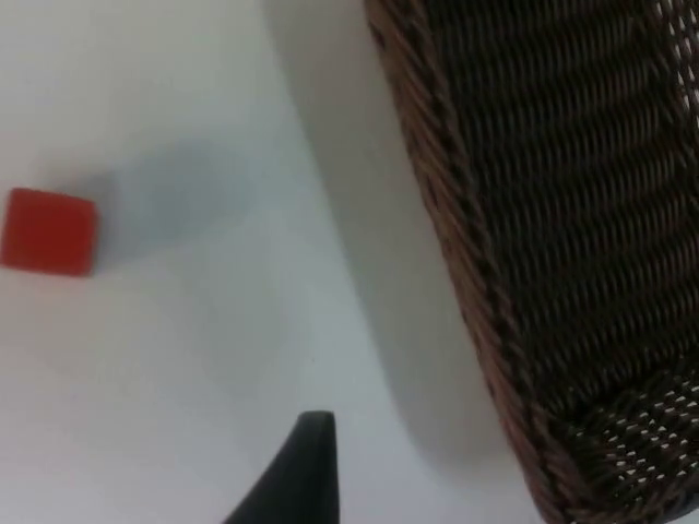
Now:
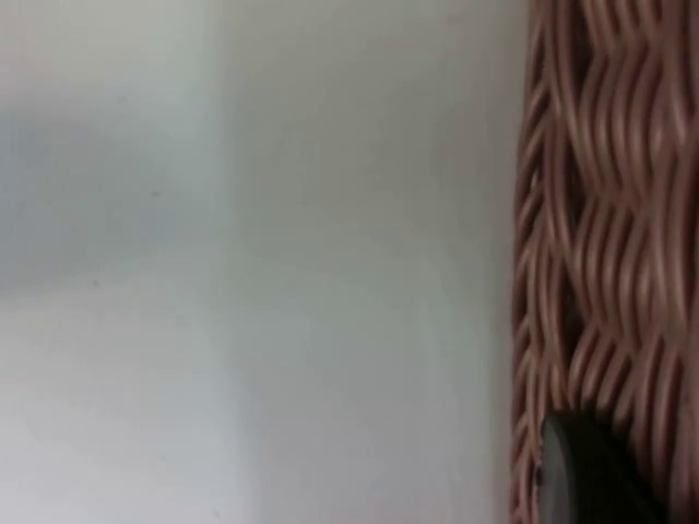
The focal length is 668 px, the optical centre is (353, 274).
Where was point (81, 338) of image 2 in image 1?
[237, 250]
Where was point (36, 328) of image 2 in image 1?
[214, 245]
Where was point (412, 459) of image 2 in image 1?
[430, 322]
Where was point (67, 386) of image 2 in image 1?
[231, 278]
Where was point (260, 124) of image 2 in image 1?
[319, 128]
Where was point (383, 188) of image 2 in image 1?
[389, 158]
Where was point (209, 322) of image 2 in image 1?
[302, 239]
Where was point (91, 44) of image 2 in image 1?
[233, 95]
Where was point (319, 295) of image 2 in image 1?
[361, 221]
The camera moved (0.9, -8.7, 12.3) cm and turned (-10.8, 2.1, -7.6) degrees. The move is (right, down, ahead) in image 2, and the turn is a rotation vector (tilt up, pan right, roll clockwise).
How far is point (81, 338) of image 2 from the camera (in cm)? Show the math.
In image 1: (237, 250)
Lens distortion: small
Without the rotation = (237, 250) rotated by (10.8, -2.1, 7.6) degrees = (221, 104)
Parallax in y = 104 - 338 = -234 px
Pixels from centre = 104 - 274 = -170 px
Depth = (focal length × move down - pixels from centre × move ahead) / parallax = (668 × (-8.7) - (-170) × 12.3) / (-234) = (-5811.6 - (-2091)) / (-234) = -3720.6 / (-234) = 15.9 cm
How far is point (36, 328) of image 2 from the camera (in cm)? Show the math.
In image 1: (214, 245)
Lens distortion: small
Without the rotation = (214, 245) rotated by (10.8, -2.1, 7.6) degrees = (198, 95)
Parallax in y = 95 - 328 = -233 px
Pixels from centre = 95 - 274 = -179 px
Depth = (focal length × move down - pixels from centre × move ahead) / parallax = (668 × (-8.7) - (-179) × 12.3) / (-233) = (-5811.6 - (-2201.7)) / (-233) = -3609.9 / (-233) = 15.5 cm
